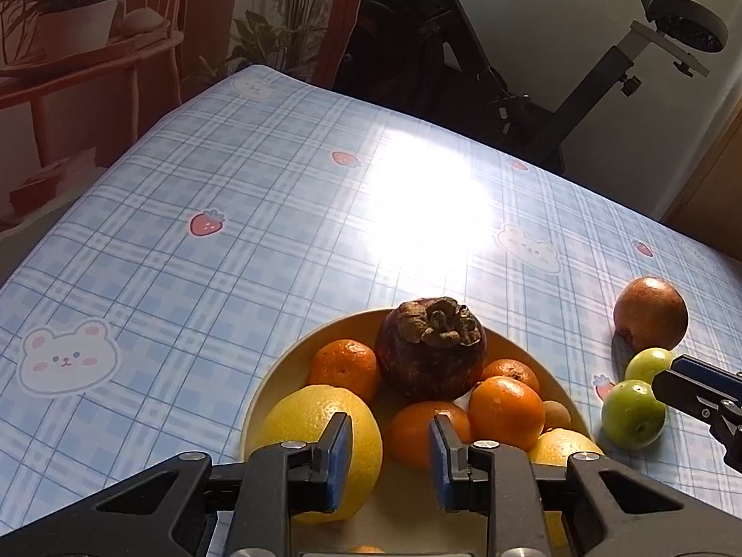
Check this for me: is the mangosteen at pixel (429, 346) narrower than 10 centimetres? (yes/no)
Yes.

The yellow bowl at pixel (402, 519): which way does the reddish-brown fruit at pixel (648, 313) have to move to get there, right or left?
Left.

Which way, left or right, should the yellow bowl at pixel (402, 519) be dragged across the image to reach the green fruit at pixel (635, 416)?
Right.

The yellow bowl at pixel (402, 519) is the target. Does the reddish-brown fruit at pixel (648, 313) need to go farther from the camera or closer to it to reach it? Answer with one word.
Closer.

